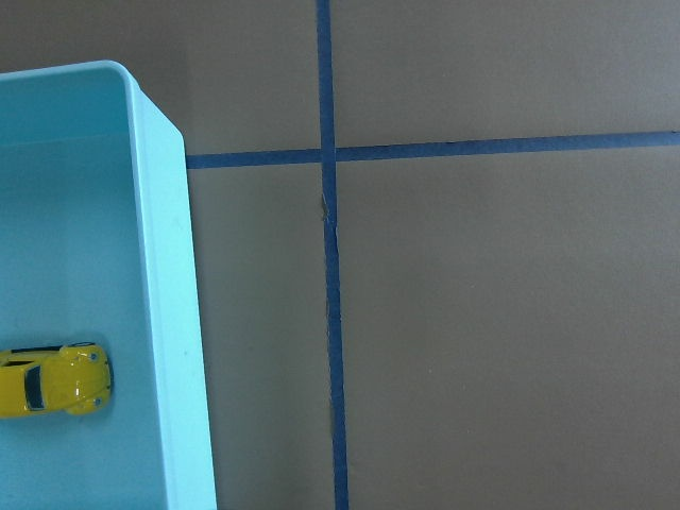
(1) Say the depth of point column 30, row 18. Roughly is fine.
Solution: about 37 cm
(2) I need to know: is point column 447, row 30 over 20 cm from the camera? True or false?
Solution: true
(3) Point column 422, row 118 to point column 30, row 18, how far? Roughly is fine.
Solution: about 30 cm
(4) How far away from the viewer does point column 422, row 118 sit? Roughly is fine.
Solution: about 36 cm
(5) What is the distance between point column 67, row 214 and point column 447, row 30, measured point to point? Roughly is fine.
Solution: about 31 cm
